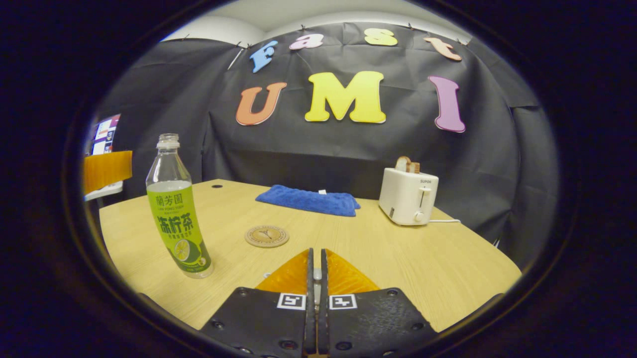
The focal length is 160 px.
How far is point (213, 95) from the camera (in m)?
0.766
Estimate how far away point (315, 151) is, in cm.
66.0
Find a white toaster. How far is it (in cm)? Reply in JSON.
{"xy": [410, 188], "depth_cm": 36.5}
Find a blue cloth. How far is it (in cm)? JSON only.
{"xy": [332, 203], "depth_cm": 54.3}
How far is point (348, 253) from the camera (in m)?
0.262
